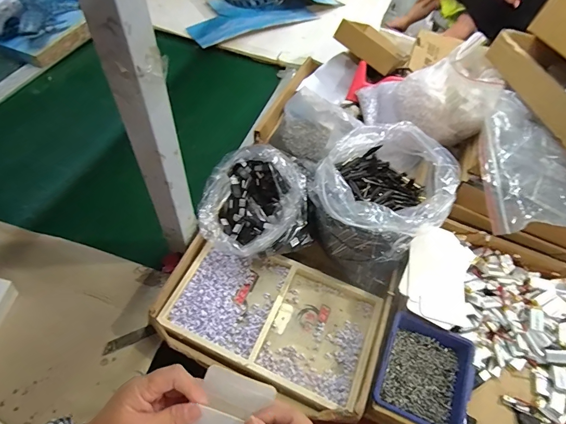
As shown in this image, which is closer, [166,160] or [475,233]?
[166,160]

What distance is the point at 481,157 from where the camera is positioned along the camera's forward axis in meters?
0.65

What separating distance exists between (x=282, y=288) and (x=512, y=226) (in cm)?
39.4

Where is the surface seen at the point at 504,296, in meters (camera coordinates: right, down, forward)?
(0.373, 0.142, 0.603)

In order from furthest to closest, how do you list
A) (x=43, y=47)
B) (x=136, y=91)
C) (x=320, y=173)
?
(x=43, y=47) > (x=320, y=173) > (x=136, y=91)

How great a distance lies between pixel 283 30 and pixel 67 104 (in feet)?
2.19

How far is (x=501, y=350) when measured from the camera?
0.57 meters

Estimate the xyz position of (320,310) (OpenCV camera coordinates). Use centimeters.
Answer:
(6.4, 17.0, 61.3)

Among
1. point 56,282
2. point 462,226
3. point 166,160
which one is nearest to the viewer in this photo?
point 166,160

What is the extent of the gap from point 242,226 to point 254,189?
0.09m

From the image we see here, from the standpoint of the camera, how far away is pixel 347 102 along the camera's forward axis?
0.91m

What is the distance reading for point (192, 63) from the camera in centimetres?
104.8

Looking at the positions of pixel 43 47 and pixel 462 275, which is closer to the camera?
pixel 462 275

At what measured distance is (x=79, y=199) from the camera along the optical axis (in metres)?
0.75

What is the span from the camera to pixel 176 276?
22.94 inches

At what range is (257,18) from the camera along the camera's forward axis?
3.695 ft

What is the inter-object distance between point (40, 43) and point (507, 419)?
1373 millimetres

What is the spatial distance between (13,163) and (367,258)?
82.1 centimetres

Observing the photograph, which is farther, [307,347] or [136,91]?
[307,347]

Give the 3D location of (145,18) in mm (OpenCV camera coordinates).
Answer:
(-127, -178, 328)

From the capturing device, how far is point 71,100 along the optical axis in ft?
3.25

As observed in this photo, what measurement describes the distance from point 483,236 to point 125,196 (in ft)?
2.35

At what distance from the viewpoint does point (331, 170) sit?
541 millimetres
